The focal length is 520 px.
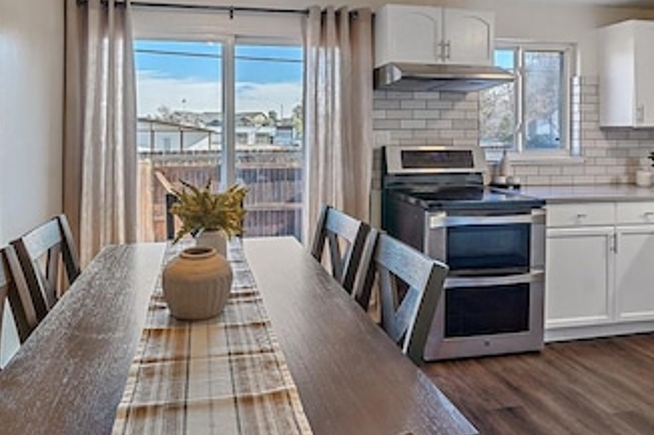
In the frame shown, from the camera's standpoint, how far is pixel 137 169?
3.15 m

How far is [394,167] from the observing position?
3.56 m

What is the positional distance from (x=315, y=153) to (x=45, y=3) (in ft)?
5.84

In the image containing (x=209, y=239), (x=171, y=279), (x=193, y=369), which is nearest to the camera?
(x=193, y=369)

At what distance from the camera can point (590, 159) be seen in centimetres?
410

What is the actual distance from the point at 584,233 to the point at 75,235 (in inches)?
121

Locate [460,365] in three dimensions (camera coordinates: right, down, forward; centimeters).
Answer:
(72, 79, 310)

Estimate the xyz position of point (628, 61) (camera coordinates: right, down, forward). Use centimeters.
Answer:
(210, -112, 369)

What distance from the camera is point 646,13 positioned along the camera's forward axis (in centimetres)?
406

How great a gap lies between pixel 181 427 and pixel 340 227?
1275mm

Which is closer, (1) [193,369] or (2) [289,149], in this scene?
(1) [193,369]

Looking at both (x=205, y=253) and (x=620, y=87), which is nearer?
(x=205, y=253)

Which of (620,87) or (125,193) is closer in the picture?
(125,193)

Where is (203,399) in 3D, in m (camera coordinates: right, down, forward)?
(-0.23, 0.32, 0.97)

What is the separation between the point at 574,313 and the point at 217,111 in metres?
2.57

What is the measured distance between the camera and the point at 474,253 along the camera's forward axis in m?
3.09

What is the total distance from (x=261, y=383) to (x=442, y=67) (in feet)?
8.73

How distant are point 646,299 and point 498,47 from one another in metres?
1.93

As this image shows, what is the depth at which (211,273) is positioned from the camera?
1.33m

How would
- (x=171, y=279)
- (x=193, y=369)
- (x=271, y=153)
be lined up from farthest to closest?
(x=271, y=153)
(x=171, y=279)
(x=193, y=369)

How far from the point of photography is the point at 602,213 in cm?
337

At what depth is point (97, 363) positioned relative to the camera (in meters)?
1.13

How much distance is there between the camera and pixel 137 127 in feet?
10.4
